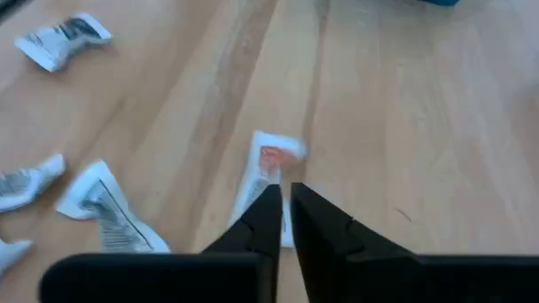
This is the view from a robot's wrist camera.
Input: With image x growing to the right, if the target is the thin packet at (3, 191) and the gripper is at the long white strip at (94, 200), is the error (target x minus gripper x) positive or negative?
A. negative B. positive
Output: A
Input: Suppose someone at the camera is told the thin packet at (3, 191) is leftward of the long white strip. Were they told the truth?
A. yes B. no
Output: A
